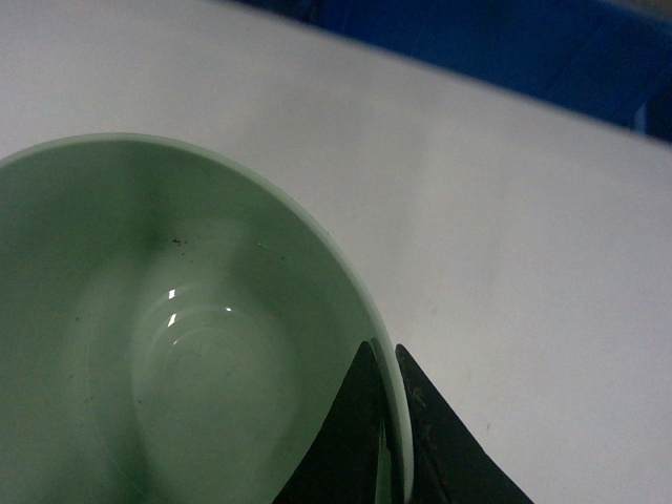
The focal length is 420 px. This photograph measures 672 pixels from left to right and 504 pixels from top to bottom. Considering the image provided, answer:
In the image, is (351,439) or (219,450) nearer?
(351,439)

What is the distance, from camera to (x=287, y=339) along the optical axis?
120mm

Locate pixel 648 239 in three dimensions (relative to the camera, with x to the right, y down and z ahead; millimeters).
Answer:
(193, -14, 267)

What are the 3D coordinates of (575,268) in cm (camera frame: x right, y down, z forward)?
(13.8, 0.4, 25.1)

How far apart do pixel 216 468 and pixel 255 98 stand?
0.223m

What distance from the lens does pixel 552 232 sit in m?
0.260

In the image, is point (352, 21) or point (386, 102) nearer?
point (386, 102)

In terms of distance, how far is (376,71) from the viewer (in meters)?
0.294

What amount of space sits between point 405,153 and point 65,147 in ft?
0.716

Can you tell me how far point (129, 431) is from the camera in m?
0.124

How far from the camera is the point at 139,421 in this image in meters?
0.124

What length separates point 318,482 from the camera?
0.061 metres

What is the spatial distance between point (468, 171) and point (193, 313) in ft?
0.678

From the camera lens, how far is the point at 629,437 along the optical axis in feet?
0.709

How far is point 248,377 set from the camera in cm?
12.3

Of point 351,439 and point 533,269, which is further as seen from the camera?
point 533,269

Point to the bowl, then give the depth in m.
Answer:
[190,336], 0.126 m

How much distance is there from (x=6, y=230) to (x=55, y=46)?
0.777 feet
